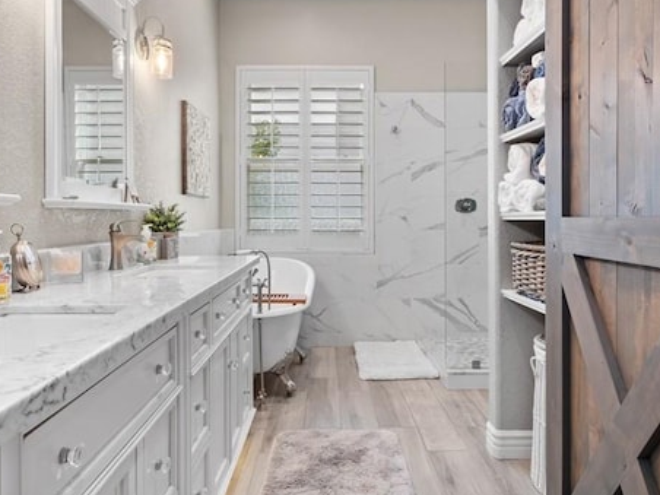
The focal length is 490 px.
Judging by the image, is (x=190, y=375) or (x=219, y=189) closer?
(x=190, y=375)

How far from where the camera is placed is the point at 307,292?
3680mm

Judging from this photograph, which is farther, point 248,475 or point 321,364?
point 321,364

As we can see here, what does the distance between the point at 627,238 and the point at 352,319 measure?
3.39m

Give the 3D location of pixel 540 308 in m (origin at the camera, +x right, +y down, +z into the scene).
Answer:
(0.85, 0.24, 1.97)

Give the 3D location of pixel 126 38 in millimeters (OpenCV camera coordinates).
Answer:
(-960, -986, 2272)

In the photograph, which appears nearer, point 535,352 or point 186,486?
point 186,486

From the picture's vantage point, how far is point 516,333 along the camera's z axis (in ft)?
7.58

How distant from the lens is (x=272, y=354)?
3108 millimetres

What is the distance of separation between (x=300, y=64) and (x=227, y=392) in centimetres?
320

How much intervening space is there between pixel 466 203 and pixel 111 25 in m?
2.80

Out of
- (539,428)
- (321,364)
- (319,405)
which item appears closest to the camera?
(539,428)

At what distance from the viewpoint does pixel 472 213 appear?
3913 mm

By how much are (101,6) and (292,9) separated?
8.56 feet

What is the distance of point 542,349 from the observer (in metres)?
1.98

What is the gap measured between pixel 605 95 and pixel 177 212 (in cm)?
250

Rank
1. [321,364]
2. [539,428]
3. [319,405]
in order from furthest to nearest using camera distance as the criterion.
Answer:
[321,364] → [319,405] → [539,428]

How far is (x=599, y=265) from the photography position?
1.18 meters

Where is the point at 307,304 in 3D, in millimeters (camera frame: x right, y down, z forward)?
(-154, 387, 3357)

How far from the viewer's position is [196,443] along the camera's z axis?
155 cm

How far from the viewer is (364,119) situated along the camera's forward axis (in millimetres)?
4314

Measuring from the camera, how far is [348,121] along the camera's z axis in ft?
14.1

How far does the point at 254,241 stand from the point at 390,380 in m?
1.73
